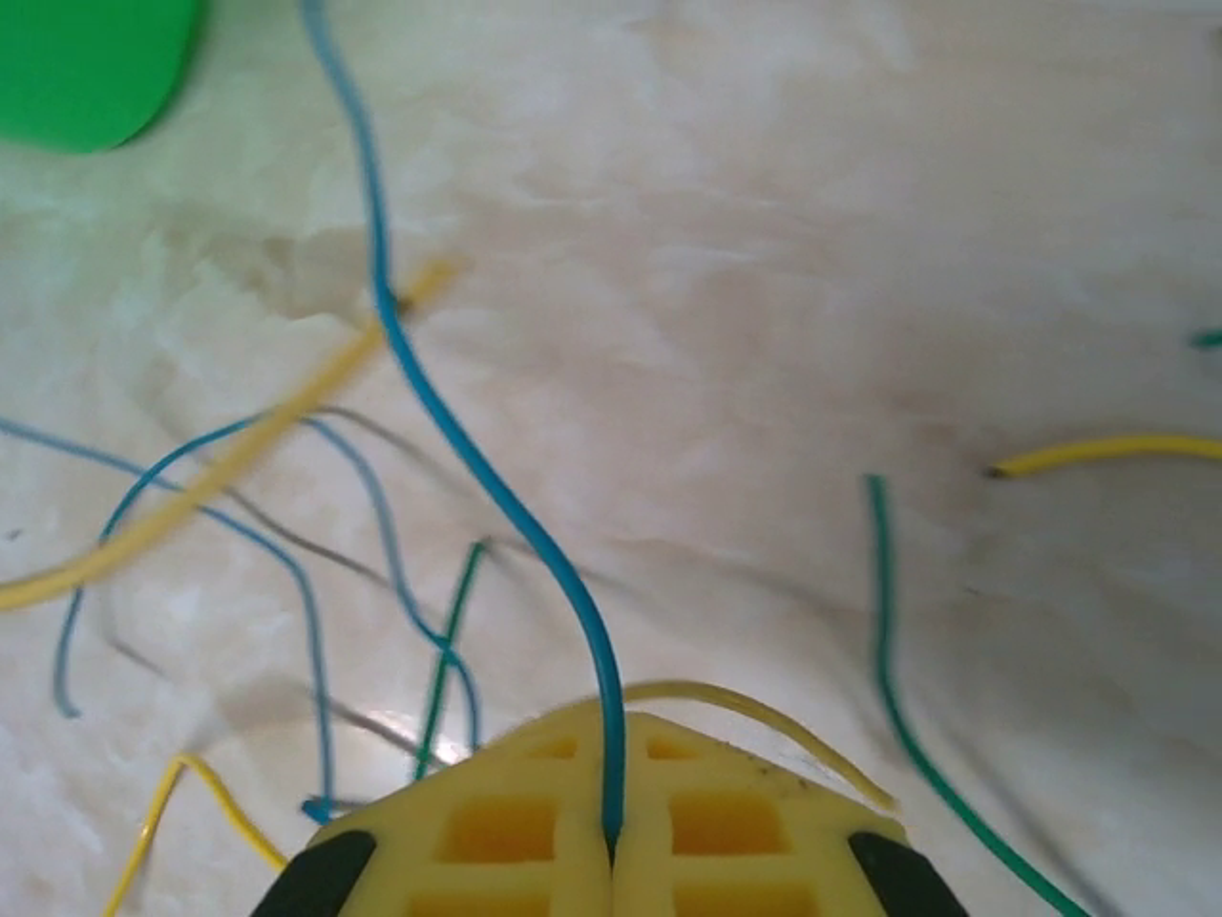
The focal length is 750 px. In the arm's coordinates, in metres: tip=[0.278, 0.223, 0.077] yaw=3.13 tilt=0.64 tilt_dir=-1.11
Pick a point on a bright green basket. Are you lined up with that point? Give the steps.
Bright green basket: at (90, 67)
Where the gripper would land if it went straight down: (717, 668)
Gap right in the image ≈ -0.149 m
Gap up in the image ≈ 0.143 m
Image right, in the arm's axes = (cos(yaw), sin(yaw)) = (cos(3.13), sin(3.13)) = (-1.000, 0.012)
Image up, in the arm's axes = (-sin(yaw), cos(yaw)) = (-0.012, -1.000)
Move = gap right × image right + gap up × image up = -0.149 × (-1.000, 0.012) + 0.143 × (-0.012, -1.000) = (0.147, -0.145) m
Target = tip + move = (0.278, 0.223) + (0.147, -0.145) = (0.425, 0.078) m
Length of the move = √(0.147² + (-0.145)²) = 0.206 m
Lined up (within 0.02 m)? 0.206 ≥ 0.02, so no
